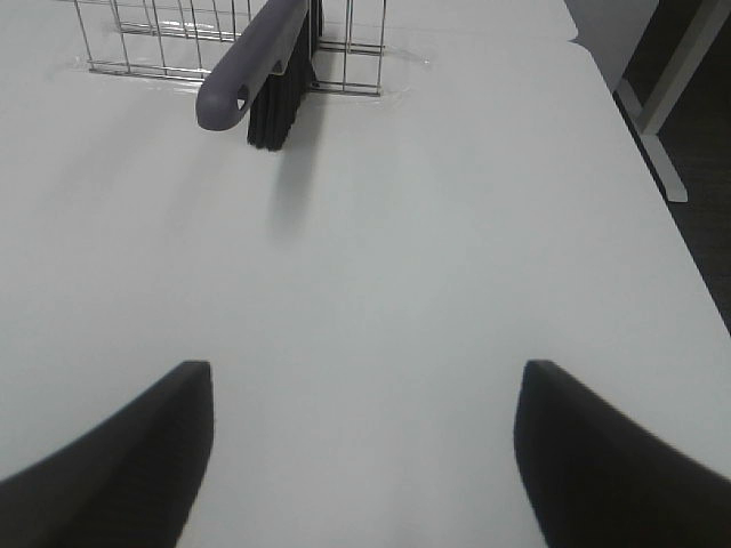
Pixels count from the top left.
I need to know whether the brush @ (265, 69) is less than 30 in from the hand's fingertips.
Yes
